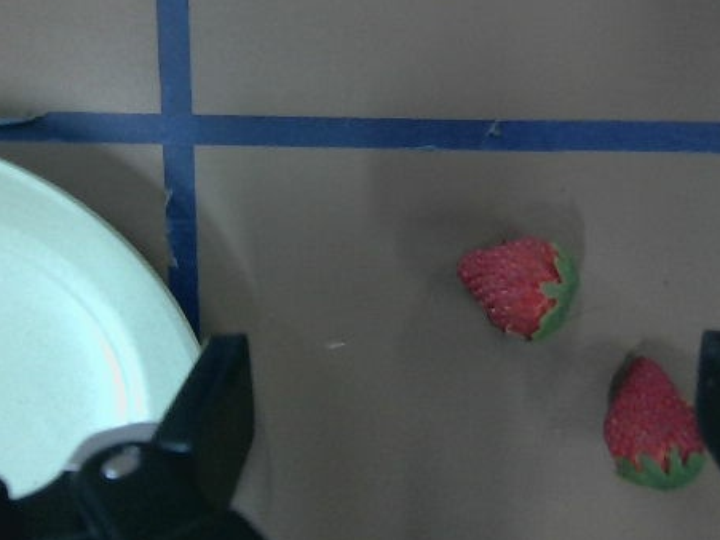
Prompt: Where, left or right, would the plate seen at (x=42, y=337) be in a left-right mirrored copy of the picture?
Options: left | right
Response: right

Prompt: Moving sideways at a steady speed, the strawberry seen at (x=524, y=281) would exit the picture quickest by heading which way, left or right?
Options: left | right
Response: right

